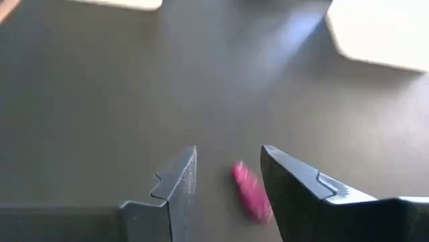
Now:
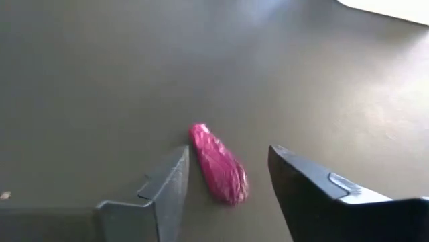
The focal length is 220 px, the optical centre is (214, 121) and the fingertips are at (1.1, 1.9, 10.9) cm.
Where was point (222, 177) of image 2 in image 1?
[257, 202]
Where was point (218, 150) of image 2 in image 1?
[254, 181]
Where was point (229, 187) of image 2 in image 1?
[262, 209]
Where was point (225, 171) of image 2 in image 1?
[259, 197]
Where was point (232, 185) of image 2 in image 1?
[264, 207]
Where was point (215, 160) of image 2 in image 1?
[250, 191]
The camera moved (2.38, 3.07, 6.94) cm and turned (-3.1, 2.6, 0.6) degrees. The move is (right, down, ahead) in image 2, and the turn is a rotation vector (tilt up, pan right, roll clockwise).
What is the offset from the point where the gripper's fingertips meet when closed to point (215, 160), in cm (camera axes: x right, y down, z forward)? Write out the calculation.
Same point in image 1: (250, 191)
Lens distortion: small
Corrected for the turn = (250, 191) rotated by (3.1, -2.6, -0.6) degrees = (240, 177)
Shift in x = 240 - 215 = 25 px
Pixels from centre = 240 - 214 = 26 px
Depth = (focal length · move right - pixels from centre · move ahead) / shift = (220 · 2.38 - 26 · 6.94) / 25 = (523.6 - 180.44) / 25 = 343.16 / 25 = 13.7 cm
Right of the camera = (x - centre x) · depth / focal length = (215 - 214) · 13.7 / 220 = 0.1 cm
Down from the camera = (y - centre y) · depth / focal length = (160 - 121) · 13.7 / 220 = 2.4 cm
Offset = (right, down, depth) - fingertips = (0.1, 2.4, 13.7) - (1.1, 1.9, 10.9) = (-1.0, 0.5, 2.8) cm
Between the fingers? no
